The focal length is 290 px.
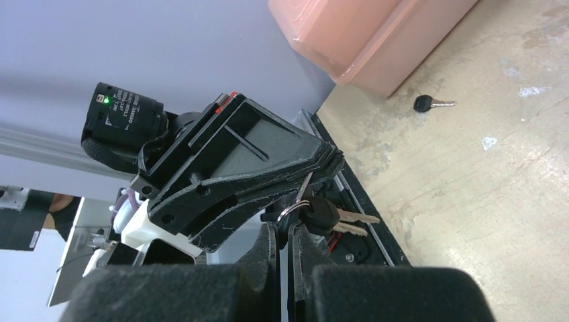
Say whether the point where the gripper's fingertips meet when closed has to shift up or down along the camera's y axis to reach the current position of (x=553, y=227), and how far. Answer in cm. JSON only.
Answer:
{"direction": "down", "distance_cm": 3.7}

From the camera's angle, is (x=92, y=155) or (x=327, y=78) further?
(x=327, y=78)

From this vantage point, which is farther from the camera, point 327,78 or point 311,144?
point 327,78

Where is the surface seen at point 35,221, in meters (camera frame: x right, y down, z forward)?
(-0.798, 0.176, 0.904)

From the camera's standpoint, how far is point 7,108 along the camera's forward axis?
1.776 ft

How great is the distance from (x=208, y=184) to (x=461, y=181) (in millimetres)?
338

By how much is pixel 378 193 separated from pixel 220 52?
403mm

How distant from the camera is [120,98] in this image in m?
0.236

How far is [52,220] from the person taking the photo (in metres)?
1.500

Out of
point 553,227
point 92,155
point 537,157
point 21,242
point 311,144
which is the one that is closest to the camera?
point 311,144

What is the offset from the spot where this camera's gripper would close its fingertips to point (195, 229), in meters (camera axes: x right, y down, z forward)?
(-0.063, 0.018, 0.052)

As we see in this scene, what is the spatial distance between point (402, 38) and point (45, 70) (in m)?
0.606

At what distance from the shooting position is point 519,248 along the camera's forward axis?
0.308 meters

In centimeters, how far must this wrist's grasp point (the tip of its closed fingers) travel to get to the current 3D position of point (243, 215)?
5.2

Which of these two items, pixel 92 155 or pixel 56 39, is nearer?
pixel 92 155

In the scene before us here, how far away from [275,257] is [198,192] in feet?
0.333

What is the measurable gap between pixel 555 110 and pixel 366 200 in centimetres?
26.9

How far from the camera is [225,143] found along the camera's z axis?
19.1 cm

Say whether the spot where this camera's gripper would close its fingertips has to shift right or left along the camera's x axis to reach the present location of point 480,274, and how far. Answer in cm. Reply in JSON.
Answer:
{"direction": "right", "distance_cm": 22.1}

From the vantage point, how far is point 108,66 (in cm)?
53.7

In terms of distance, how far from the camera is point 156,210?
180mm

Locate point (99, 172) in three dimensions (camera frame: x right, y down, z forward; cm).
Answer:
(-42.0, 1.6, 63.7)

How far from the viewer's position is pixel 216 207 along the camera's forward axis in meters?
0.190

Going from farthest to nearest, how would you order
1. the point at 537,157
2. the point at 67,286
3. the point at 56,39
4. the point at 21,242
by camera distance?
the point at 67,286 → the point at 21,242 → the point at 56,39 → the point at 537,157

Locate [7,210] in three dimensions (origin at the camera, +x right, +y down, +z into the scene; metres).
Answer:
(-0.851, 0.139, 0.869)

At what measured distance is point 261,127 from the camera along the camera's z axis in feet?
0.611

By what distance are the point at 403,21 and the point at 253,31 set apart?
294mm
